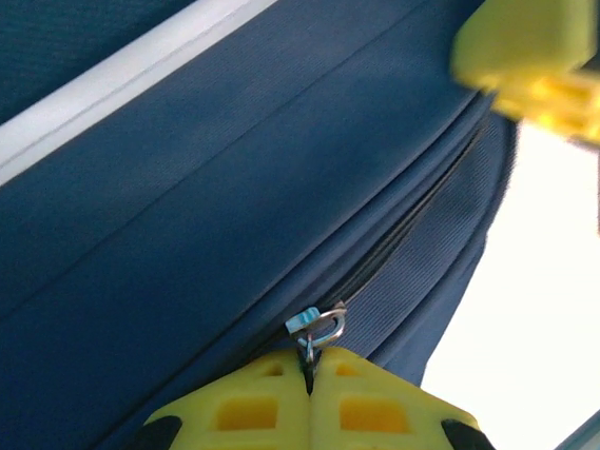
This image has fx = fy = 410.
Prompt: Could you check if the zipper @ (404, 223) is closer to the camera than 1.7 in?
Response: no

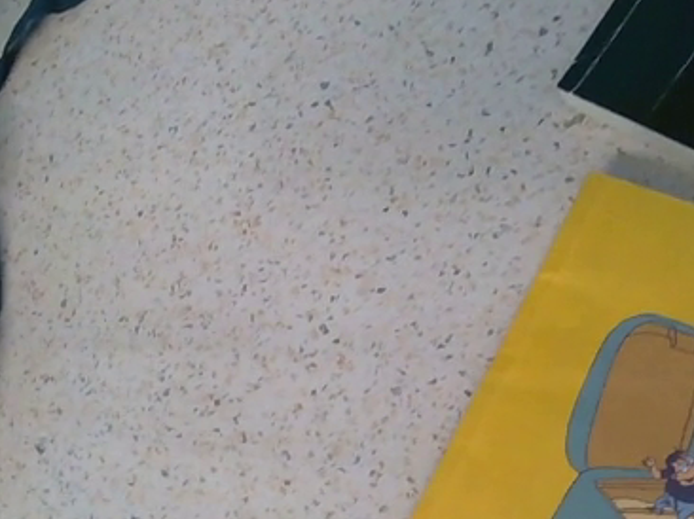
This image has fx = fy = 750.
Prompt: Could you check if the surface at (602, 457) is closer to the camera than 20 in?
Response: yes

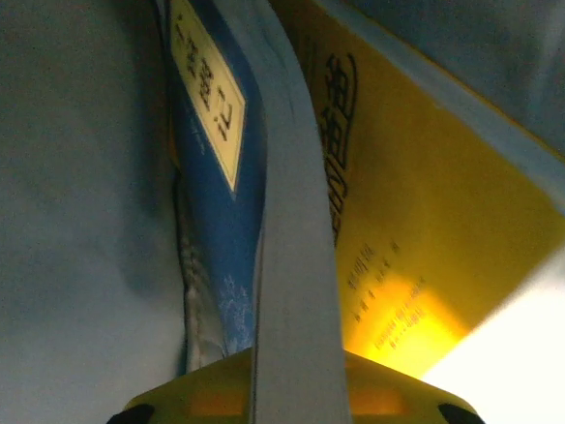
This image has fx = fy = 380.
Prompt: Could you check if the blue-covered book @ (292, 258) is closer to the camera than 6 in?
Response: yes

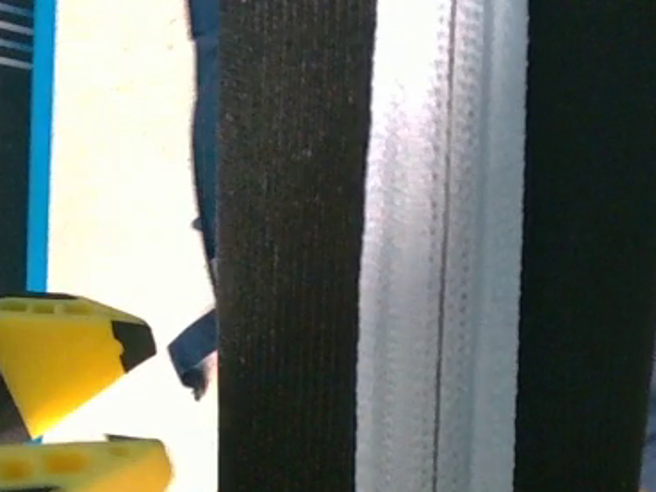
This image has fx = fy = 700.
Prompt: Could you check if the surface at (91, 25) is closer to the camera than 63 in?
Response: yes

